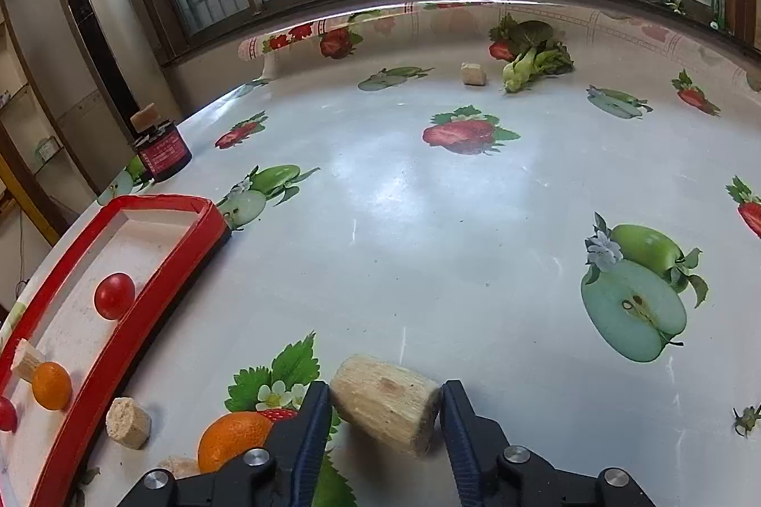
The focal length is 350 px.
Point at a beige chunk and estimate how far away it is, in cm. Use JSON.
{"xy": [388, 400], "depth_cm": 10.6}
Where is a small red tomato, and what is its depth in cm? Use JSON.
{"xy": [115, 293], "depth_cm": 17.9}
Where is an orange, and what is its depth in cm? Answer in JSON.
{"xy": [231, 434], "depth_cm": 10.6}
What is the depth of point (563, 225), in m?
0.168
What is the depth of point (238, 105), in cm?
43.4
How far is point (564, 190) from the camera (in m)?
0.185
